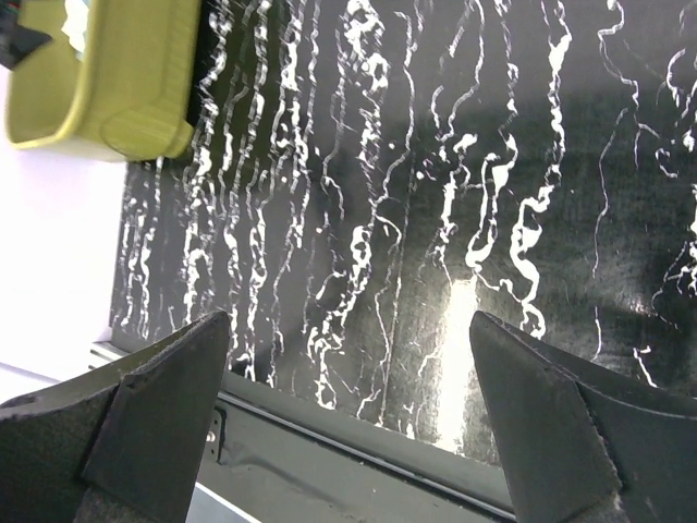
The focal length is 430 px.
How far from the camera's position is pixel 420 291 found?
0.415 m

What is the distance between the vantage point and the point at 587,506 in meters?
0.077

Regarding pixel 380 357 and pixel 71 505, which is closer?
pixel 71 505

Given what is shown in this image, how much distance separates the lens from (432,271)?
1.342 ft

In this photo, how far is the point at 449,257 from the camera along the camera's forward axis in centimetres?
40.0

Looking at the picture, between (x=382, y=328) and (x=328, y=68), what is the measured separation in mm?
312

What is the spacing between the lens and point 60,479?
0.065 m

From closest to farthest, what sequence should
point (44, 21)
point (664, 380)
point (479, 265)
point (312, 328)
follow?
point (664, 380) < point (479, 265) < point (312, 328) < point (44, 21)

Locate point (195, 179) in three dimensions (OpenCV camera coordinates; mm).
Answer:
(-238, -131, 642)

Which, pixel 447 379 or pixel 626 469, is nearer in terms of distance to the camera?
pixel 626 469

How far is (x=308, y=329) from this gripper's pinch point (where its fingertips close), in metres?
0.352

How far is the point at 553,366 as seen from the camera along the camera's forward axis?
9.5cm

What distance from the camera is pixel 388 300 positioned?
0.435m

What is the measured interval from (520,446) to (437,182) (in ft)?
1.090

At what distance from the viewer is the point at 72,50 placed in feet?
2.351

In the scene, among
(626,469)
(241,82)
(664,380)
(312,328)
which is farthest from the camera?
(241,82)

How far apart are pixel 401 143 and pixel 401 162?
2.0 centimetres

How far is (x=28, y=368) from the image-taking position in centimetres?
71.8

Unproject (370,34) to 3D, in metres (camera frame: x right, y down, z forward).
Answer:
(0.020, -0.258, 0.471)

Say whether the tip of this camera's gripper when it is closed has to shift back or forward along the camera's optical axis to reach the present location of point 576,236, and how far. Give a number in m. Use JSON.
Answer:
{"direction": "forward", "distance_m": 0.190}

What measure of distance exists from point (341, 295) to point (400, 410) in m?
0.134

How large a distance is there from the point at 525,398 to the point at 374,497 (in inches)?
14.97

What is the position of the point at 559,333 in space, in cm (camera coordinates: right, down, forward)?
(16.6, 5.5, 34.2)

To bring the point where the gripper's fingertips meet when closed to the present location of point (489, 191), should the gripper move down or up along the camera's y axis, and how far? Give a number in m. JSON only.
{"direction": "up", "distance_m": 0.087}

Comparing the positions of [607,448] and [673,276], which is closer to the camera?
[607,448]

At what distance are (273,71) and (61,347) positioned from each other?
0.610m

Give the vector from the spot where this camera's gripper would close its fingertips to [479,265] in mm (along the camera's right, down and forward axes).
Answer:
(116, -20, 234)
